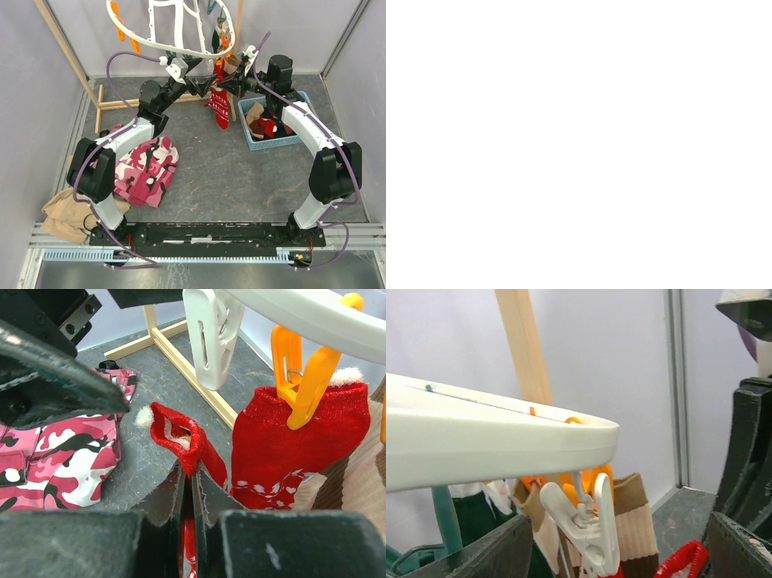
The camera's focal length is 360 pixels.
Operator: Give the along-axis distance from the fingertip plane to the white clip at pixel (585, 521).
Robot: 0.007 m.
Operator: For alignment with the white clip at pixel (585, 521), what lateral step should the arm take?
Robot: Left by 0.015 m.
